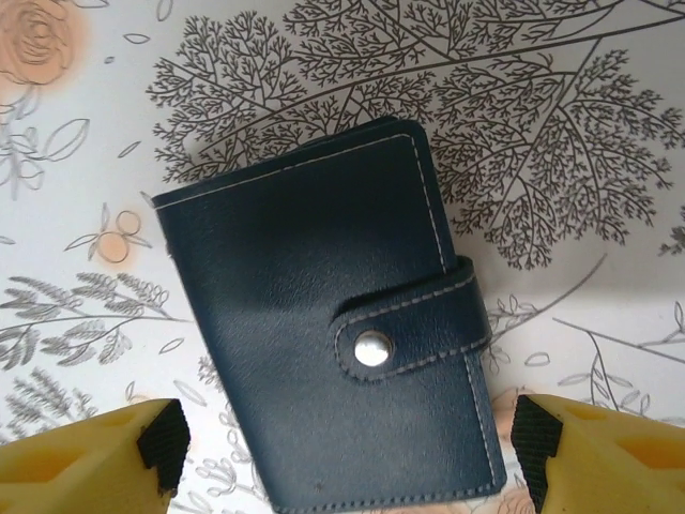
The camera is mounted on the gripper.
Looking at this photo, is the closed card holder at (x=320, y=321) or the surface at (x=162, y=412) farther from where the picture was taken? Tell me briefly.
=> It would be the closed card holder at (x=320, y=321).
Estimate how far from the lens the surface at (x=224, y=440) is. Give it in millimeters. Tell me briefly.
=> Somewhere near 151 millimetres.
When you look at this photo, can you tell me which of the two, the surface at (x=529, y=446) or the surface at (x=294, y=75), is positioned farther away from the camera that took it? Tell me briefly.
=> the surface at (x=294, y=75)
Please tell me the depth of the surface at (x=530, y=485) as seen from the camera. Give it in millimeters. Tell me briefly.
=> It's roughly 87 millimetres from the lens.
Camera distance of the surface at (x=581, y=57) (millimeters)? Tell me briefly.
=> 103 millimetres.
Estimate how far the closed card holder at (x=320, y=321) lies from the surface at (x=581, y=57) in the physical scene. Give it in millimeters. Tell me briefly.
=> That's roughly 94 millimetres.
